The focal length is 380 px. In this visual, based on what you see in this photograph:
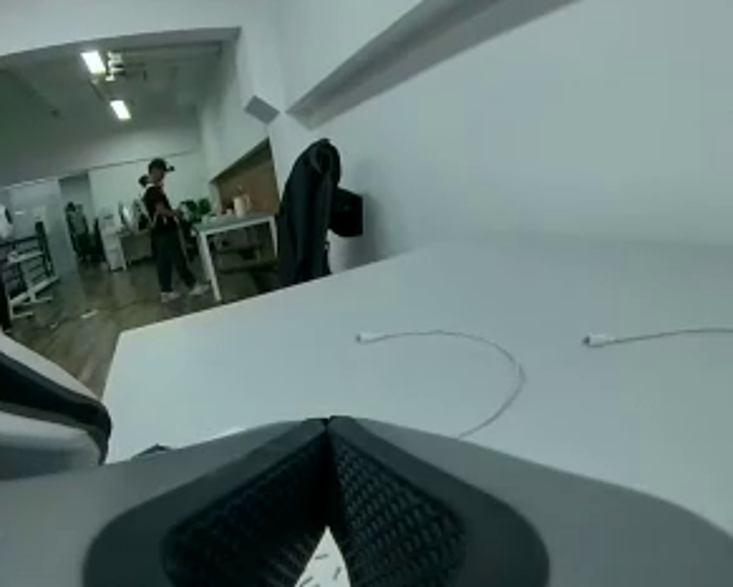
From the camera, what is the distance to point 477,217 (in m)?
1.338

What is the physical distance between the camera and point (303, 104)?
7.393 ft

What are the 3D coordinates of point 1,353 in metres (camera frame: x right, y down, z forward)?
(-0.176, 0.036, 0.140)

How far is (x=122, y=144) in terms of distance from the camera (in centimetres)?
460.2

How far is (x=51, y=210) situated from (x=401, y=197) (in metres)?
5.601

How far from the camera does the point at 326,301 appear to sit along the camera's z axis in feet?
2.417

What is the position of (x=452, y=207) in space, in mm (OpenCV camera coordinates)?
(340, -331, 1448)

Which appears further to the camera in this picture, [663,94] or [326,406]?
[663,94]

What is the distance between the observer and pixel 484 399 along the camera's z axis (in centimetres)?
36.0

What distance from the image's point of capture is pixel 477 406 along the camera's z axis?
35.2 centimetres

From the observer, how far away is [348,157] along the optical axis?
211.4cm

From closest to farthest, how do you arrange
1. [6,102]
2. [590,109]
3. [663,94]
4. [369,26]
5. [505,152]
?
1. [663,94]
2. [590,109]
3. [505,152]
4. [369,26]
5. [6,102]

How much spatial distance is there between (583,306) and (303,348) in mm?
400

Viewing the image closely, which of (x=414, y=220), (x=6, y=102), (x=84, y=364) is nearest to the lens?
(x=414, y=220)

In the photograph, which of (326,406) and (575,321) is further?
(575,321)

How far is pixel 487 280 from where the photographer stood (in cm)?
69.3

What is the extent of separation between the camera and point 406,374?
0.434 meters

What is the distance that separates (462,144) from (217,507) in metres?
1.402

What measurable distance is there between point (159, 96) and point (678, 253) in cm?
598.1

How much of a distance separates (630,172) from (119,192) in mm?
5894

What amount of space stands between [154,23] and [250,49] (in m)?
0.696

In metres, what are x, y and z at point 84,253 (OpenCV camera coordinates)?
(-4.278, -0.497, 4.883)

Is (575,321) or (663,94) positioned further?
(663,94)
